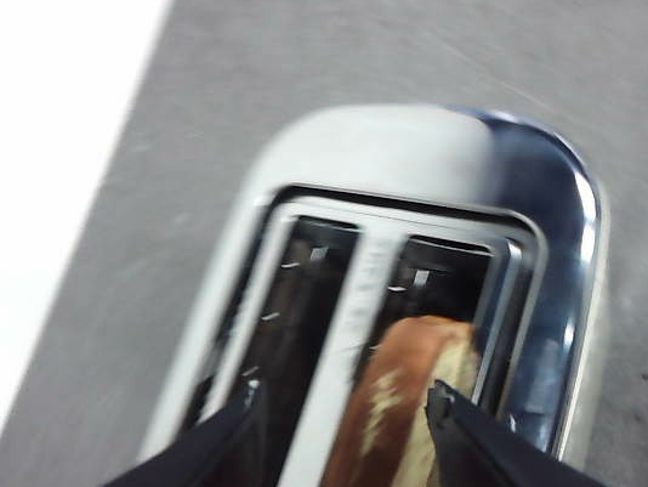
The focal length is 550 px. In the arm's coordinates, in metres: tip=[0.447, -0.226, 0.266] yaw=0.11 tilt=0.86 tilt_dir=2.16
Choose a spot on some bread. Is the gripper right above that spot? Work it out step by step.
Bread: pixel (379, 470)
Spot straight below the gripper: (424, 425)
Gap right in the image ≈ -0.017 m
Gap up in the image ≈ -0.012 m
Image right, in the arm's axes = (cos(yaw), sin(yaw)) = (cos(0.11), sin(0.11)) = (0.994, 0.110)
Image up, in the arm's axes = (-sin(yaw), cos(yaw)) = (-0.110, 0.994)
Move = gap right * image right + gap up * image up = -0.017 * (0.994, 0.110) + (-0.012) * (-0.110, 0.994) = (-0.016, -0.014) m
New position = tip + move = (0.447, -0.226) + (-0.016, -0.014) = (0.431, -0.240) m
Length of the move = sqrt((-0.016)^2 + (-0.014)^2) = 0.021 m
Lined up (within 0.02 m)? 0.021 >= 0.02, so no
